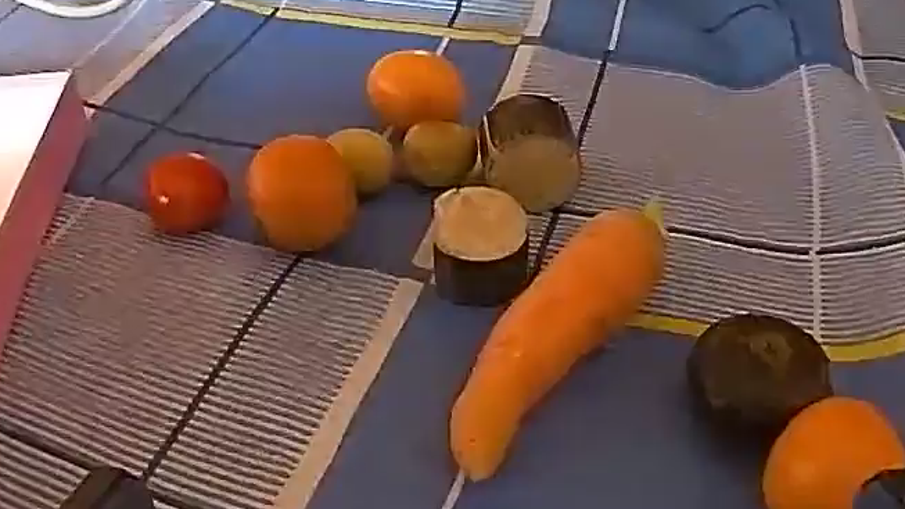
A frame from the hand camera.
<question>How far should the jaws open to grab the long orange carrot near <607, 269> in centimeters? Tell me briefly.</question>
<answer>It measures about 2.5 centimetres.</answer>
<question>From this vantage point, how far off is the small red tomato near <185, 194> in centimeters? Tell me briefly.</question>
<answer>Around 28.3 centimetres.</answer>
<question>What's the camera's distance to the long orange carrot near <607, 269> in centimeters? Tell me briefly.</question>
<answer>I'd say 24.9 centimetres.</answer>
